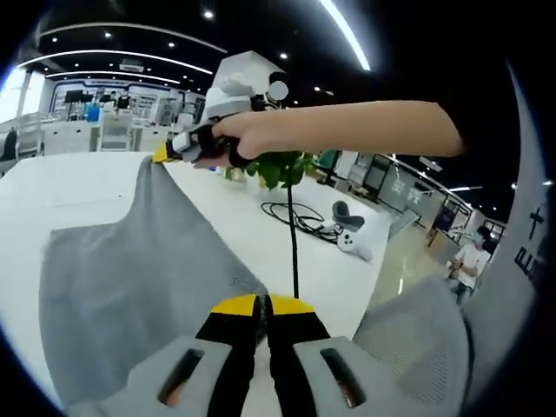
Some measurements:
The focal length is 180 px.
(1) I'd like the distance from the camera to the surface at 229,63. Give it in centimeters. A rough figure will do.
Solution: 291 centimeters
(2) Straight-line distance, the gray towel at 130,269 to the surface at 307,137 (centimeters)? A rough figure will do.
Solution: 32 centimeters
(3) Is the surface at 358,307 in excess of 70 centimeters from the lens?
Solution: no
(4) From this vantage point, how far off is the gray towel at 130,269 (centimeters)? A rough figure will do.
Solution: 22 centimeters
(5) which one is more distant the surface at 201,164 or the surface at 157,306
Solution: the surface at 201,164
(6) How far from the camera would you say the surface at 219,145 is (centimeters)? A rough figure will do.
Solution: 26 centimeters
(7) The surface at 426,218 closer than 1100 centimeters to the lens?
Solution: yes
